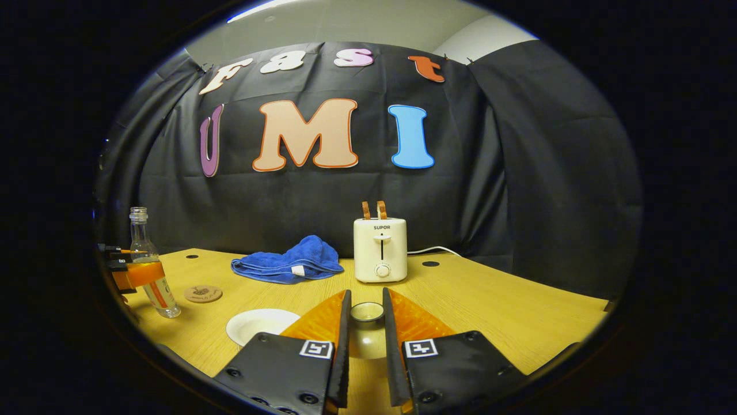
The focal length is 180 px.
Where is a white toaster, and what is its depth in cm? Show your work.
Pixel: (380, 234)
Opposite edges: (354, 250), (406, 250)
Apparent size = 406 - 354 = 52 px
True size: about 13.2 cm
Distance = focal length * true size / apparent size = 180 * 13.2 / 52 = 45.7 cm
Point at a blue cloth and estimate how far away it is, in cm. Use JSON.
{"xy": [265, 266], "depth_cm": 46.6}
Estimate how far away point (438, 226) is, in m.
0.701
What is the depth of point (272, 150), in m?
0.568
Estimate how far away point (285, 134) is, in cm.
57.3
